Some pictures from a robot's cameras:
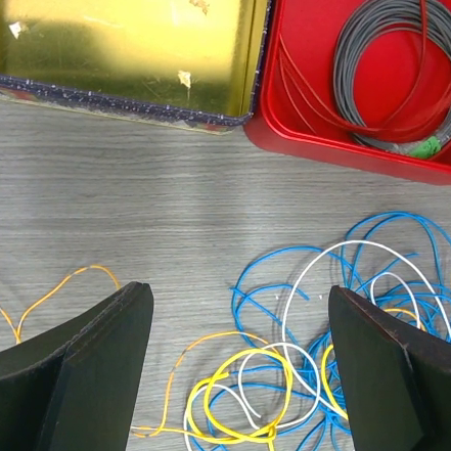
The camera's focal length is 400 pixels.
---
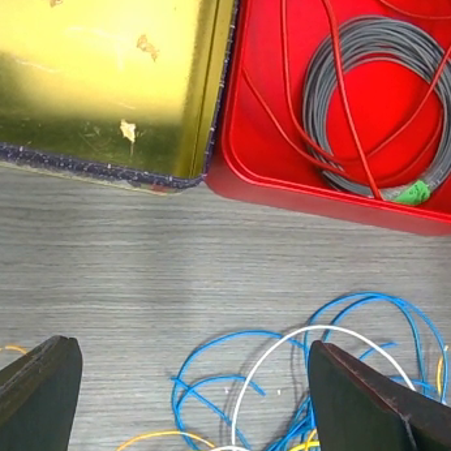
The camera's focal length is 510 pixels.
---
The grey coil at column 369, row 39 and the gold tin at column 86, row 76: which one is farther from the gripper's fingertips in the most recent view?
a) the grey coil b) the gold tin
a) the grey coil
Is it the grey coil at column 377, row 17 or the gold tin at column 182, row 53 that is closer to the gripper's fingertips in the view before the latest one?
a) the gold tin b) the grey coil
a) the gold tin
